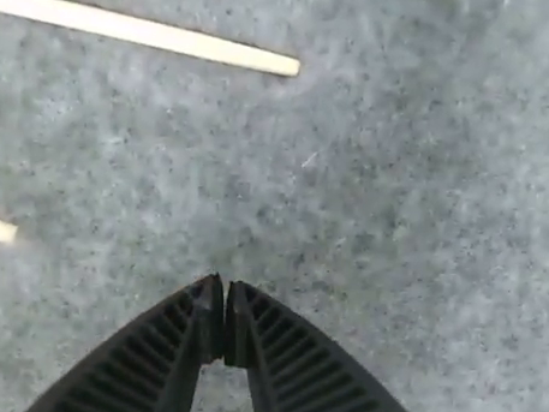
I'm trying to figure out if the spot at (286, 320) or the spot at (424, 24) is closer to the camera. Which?
the spot at (286, 320)

For this image, determine the depth of the spot at (514, 125). Answer in cm.
about 15.3 cm

Let me know the depth of the spot at (21, 87). Answer in cm.
about 12.4 cm

How far is the spot at (172, 276) from where the picture was taken in cm?
about 13.4 cm

Depth of the spot at (52, 272) from the viewer in cm?
about 12.8 cm

What distance separates the spot at (435, 299) from the camera in cm?
about 15.1 cm

